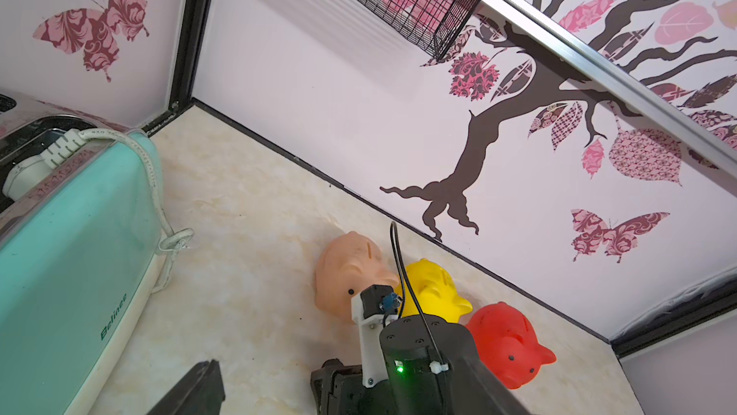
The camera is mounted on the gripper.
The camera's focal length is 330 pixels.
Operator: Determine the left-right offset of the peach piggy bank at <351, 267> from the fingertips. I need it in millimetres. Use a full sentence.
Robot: The arm's lateral step to align the jaws with the peach piggy bank at <351, 267> is 24 mm to the right.
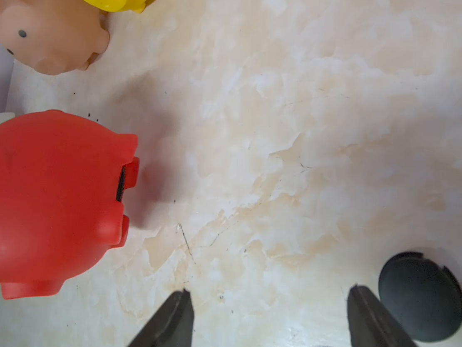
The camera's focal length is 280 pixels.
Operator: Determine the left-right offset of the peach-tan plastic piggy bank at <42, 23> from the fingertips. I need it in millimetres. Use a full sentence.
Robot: The arm's lateral step to align the jaws with the peach-tan plastic piggy bank at <42, 23> is 246 mm to the left.
